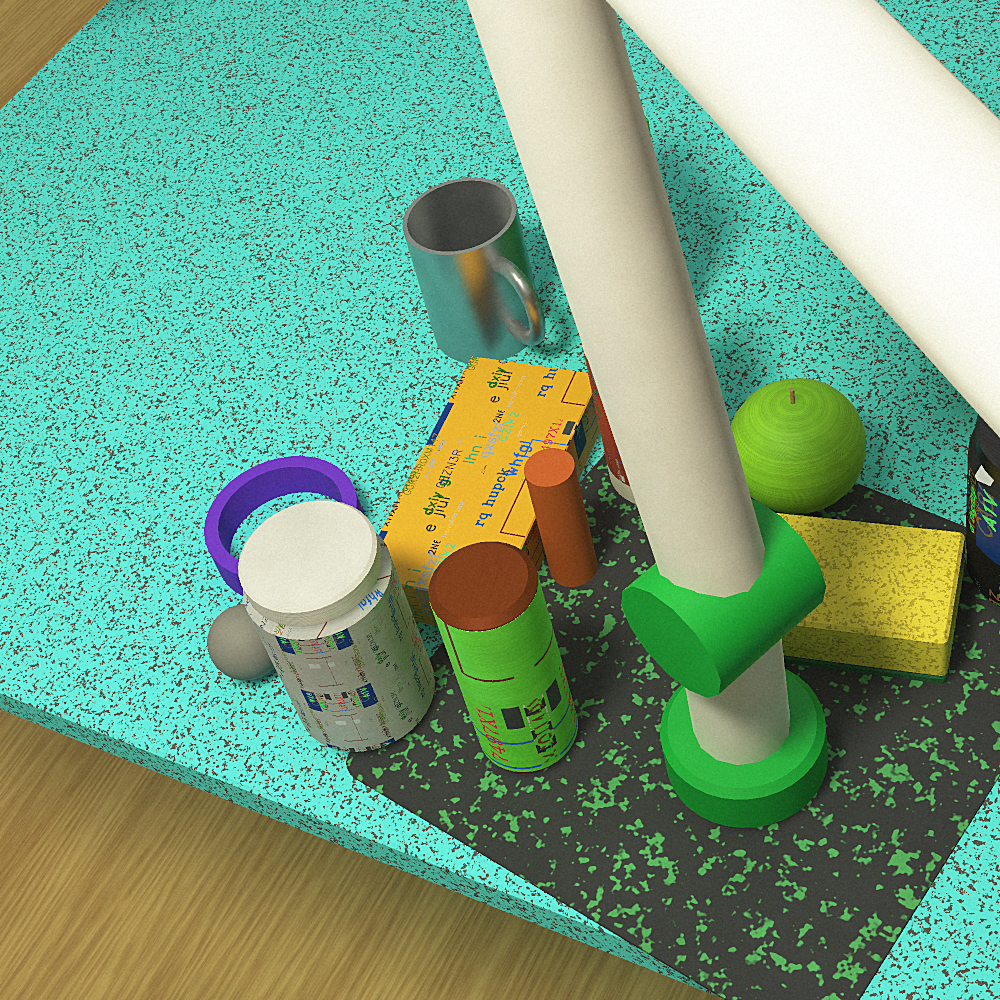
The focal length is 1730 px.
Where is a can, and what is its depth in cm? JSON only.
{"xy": [504, 655], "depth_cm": 81.8}
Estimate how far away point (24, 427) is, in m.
1.149
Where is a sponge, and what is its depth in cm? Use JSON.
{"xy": [880, 599], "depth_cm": 88.3}
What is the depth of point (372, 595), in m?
0.851
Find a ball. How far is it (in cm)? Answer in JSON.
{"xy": [237, 646], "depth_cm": 94.5}
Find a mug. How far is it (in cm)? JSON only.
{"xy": [477, 279], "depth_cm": 105.4}
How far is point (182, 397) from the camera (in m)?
1.139
